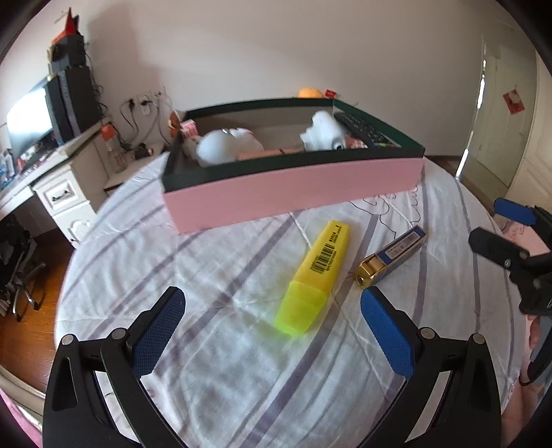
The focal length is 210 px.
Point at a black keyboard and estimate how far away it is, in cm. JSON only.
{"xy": [366, 129], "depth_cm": 24.9}
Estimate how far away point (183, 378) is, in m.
0.093
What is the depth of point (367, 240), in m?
0.169
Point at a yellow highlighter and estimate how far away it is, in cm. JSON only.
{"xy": [316, 277], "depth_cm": 12.9}
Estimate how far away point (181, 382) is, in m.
0.091
